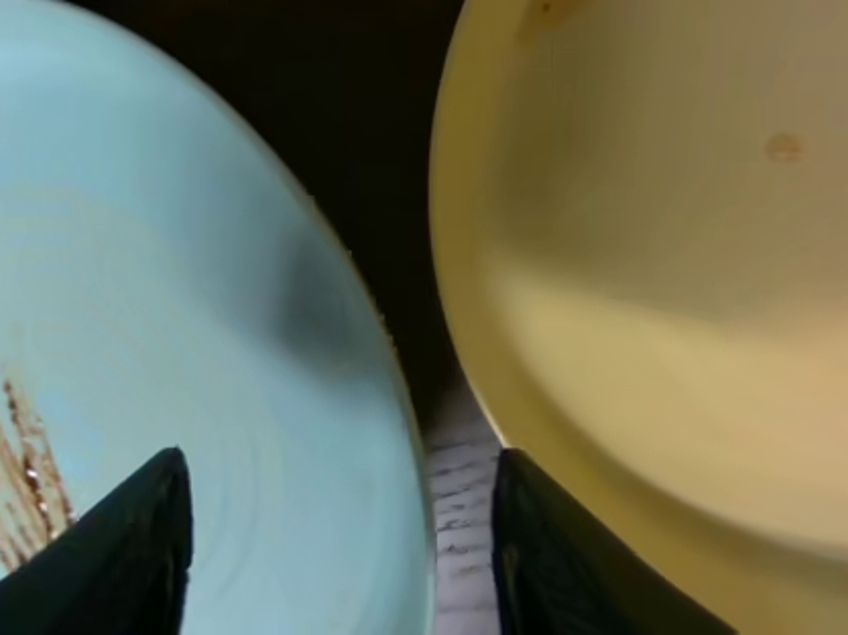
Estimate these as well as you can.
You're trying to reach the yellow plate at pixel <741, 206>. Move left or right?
Right.
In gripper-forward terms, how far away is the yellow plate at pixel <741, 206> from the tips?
6 centimeters.
